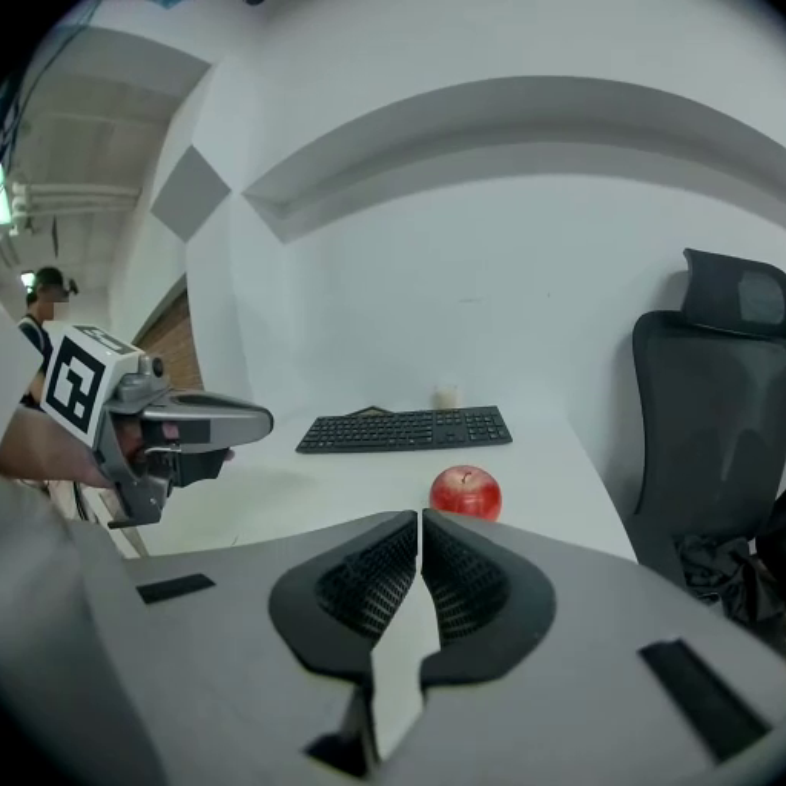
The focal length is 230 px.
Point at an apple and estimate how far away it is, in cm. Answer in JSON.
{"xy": [467, 493], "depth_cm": 22.5}
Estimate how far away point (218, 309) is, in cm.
58.7
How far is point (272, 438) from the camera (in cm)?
55.4
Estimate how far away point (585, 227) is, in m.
0.383
